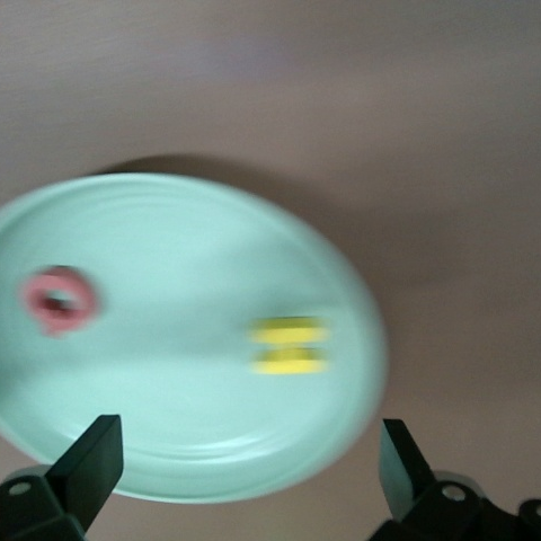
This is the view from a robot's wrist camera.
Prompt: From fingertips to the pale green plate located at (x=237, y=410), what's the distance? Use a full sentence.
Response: The gap between the jaw tips and the pale green plate is about 3.4 inches.

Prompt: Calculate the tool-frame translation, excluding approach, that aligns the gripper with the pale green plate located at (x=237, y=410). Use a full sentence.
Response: The alignment correction needed for the pale green plate located at (x=237, y=410) in gripper coordinates is 0.6 inches to the left and 0.9 inches down.

